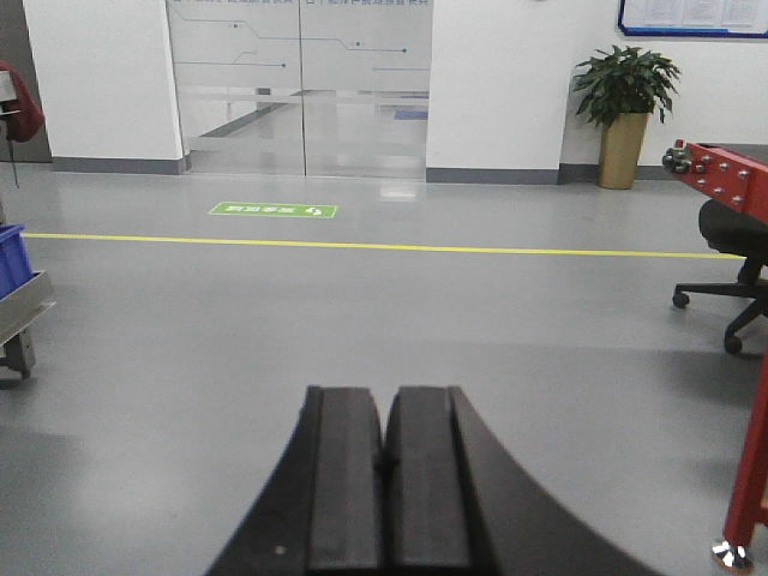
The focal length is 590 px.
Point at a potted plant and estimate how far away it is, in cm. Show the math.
Location: (625, 83)
Edge pixels: (604, 186), (632, 47)
Span in pixels = sqrt((632 - 604)^2 + (186 - 47)^2) = 142 px
Actual span ≈ 92.4 cm
Distance = focal length * actual span / span in pixels = 590 * 92.4 / 142 = 383.9 cm
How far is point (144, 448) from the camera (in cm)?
153.9
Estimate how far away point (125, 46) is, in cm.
415.1
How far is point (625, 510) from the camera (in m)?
1.35
